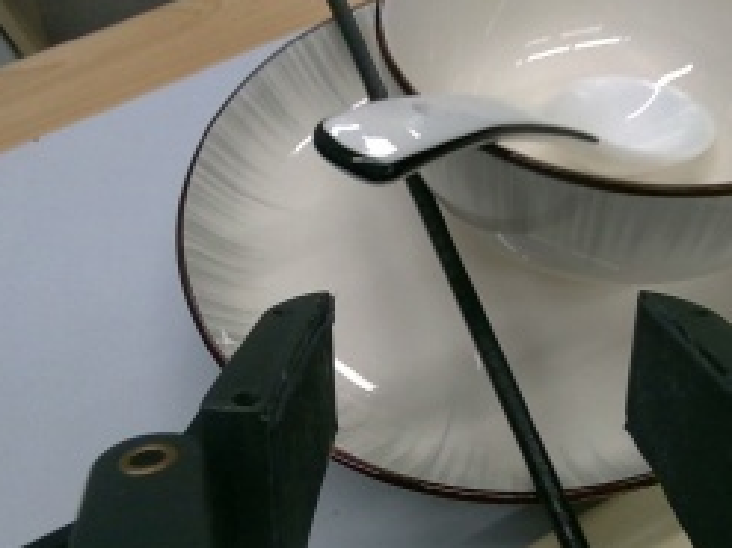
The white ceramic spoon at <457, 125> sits 10.6 cm from the camera.
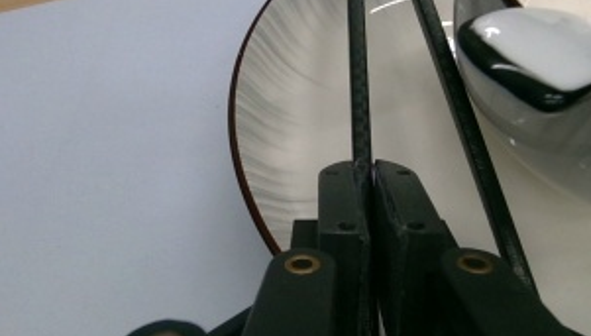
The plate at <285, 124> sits 14.0 cm from the camera.
